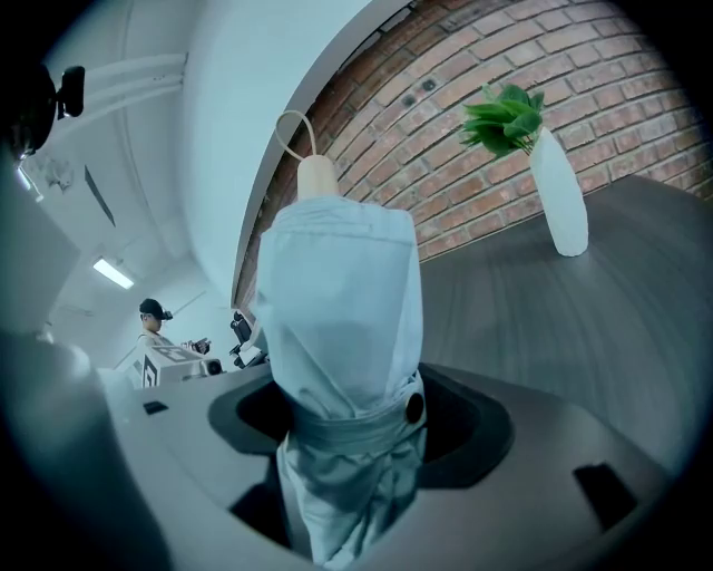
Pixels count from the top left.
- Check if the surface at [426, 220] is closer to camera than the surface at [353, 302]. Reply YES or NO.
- NO.
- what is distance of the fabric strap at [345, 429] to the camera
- The estimated depth of the fabric strap at [345, 429] from the camera is 57 millimeters.
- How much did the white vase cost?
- Can't tell from the photo.
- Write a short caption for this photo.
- Folded umbrella near a brick wall
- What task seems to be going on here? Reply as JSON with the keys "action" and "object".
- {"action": "gripping or handling", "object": "folded light blue umbrella"}
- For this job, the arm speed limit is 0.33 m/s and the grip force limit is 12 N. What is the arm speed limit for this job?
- The arm speed limit is 0.33 m/s.
